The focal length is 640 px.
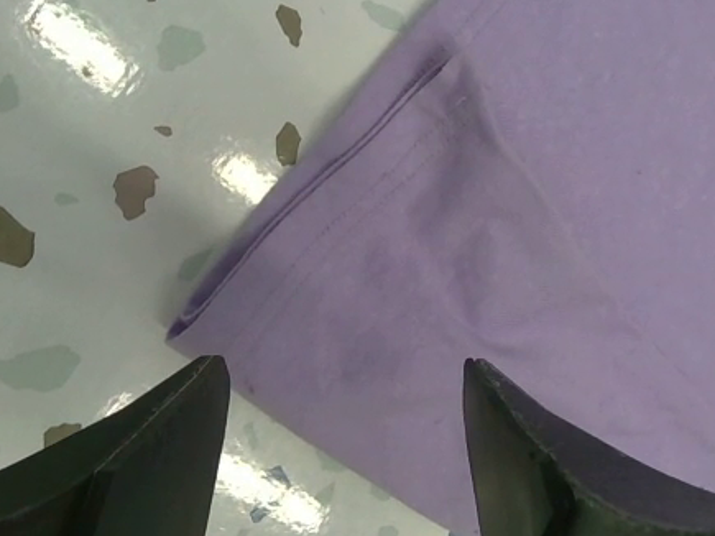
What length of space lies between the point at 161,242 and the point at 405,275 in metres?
0.085

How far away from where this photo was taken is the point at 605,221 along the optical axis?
10.32 inches

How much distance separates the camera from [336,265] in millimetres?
224

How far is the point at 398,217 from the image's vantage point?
22.9cm

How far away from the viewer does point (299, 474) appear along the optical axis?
23.5cm

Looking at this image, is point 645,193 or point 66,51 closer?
point 66,51

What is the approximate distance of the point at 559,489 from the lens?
0.076m

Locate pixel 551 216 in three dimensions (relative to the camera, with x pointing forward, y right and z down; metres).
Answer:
(0.252, 0.077, -0.021)

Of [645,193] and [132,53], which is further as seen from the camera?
[645,193]

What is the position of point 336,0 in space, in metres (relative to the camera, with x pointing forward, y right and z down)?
(0.208, -0.007, -0.087)

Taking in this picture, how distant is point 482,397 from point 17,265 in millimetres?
144

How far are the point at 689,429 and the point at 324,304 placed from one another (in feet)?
0.652

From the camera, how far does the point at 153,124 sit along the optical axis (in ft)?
0.644

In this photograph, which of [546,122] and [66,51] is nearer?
[66,51]

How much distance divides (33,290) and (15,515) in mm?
144

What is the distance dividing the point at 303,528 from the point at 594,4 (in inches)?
8.96

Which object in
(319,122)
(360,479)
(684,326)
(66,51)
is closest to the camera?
(66,51)

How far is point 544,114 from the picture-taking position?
0.243 metres

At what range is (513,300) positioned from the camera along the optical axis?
0.253 meters

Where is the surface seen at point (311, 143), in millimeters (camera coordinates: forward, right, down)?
(215, -15, -41)

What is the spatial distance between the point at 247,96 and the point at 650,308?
0.195m

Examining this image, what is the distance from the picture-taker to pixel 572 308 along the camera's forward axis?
26.4cm

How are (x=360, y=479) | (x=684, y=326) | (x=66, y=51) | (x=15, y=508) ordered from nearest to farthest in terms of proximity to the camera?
(x=15, y=508), (x=66, y=51), (x=360, y=479), (x=684, y=326)
